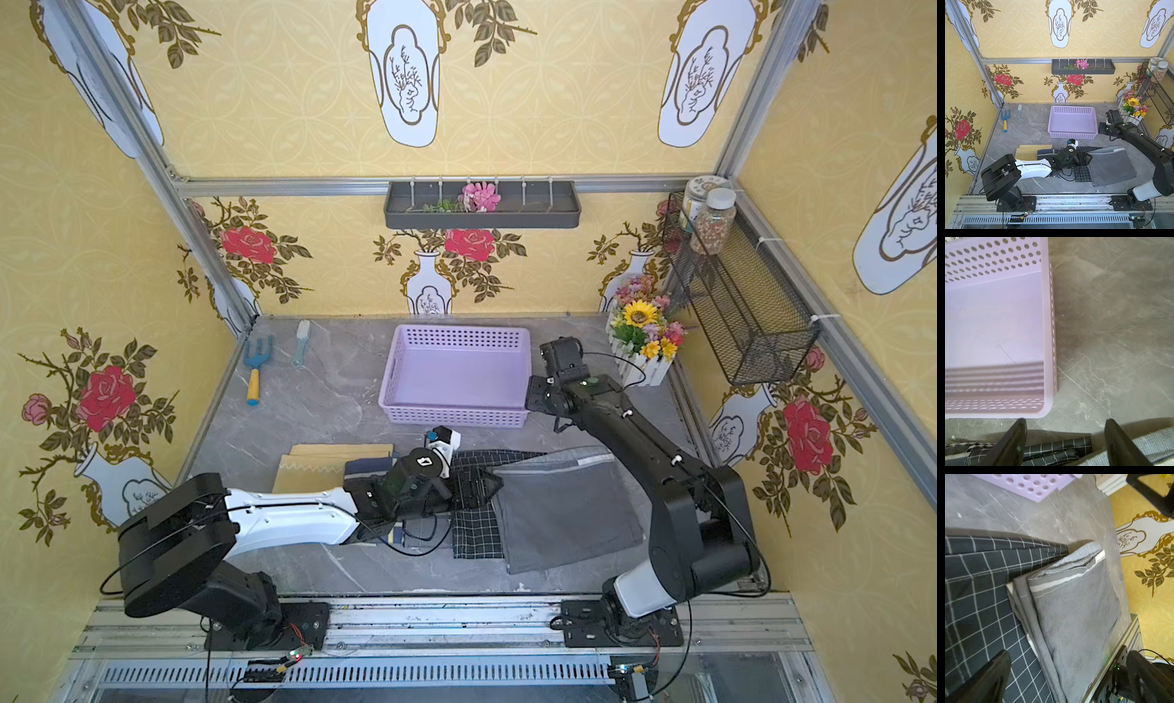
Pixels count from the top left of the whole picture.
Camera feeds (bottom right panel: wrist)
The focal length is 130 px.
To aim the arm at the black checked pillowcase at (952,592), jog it 91mm left and 37mm up.
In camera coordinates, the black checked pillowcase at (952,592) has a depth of 101mm.
